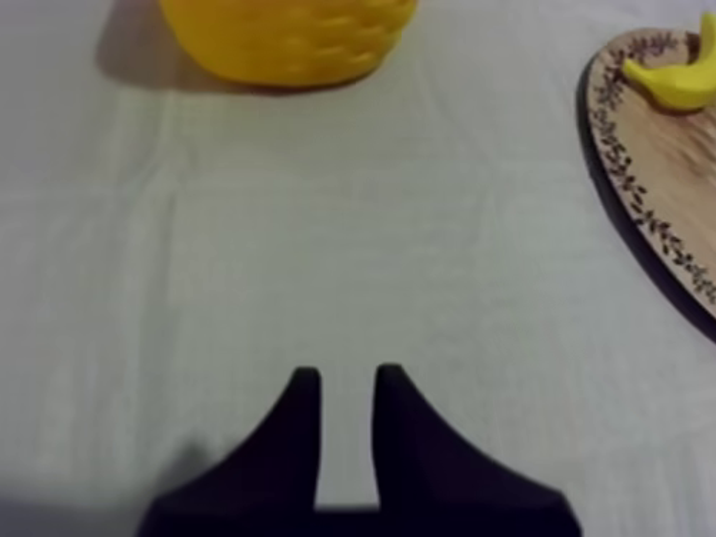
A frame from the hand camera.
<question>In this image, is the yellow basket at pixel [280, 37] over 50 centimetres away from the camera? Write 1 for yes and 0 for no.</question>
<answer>0</answer>
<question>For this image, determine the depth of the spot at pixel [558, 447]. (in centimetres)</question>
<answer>25.1 centimetres</answer>
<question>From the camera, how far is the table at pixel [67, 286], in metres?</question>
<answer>0.270 metres</answer>
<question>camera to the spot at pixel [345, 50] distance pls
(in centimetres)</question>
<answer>31.7 centimetres</answer>
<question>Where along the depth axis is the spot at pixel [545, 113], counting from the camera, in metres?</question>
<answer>0.360 metres</answer>
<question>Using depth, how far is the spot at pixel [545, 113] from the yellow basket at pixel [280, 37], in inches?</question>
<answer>7.4 inches</answer>
